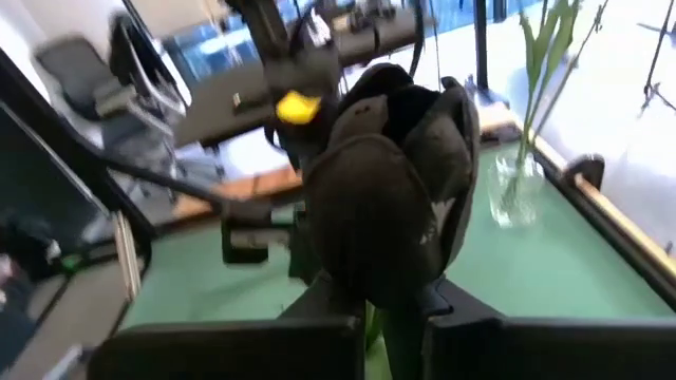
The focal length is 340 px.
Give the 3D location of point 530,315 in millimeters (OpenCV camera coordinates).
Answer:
(215, 144, 394)

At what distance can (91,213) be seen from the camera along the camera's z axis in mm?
2593

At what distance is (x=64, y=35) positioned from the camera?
9.895ft

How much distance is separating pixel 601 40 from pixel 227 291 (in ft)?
11.365

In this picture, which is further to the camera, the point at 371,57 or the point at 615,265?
the point at 371,57

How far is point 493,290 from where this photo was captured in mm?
429

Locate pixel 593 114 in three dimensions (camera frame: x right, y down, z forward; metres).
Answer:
(1.497, -0.459, 2.052)

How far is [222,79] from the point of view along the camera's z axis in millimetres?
1262

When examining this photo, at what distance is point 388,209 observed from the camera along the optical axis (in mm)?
84

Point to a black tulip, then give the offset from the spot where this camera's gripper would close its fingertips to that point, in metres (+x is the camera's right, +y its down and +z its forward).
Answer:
[386,184], offset (0.000, -0.020, -0.023)

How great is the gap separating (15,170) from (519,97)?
3.300 metres

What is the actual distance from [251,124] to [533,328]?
0.951 meters

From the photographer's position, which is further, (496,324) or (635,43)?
(635,43)

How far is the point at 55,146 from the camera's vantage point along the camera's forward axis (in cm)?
53.2

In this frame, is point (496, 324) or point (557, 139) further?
point (557, 139)

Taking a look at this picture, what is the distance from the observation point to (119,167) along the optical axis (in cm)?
57.0

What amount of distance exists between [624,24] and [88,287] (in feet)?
12.618

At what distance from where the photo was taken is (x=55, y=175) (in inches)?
92.54
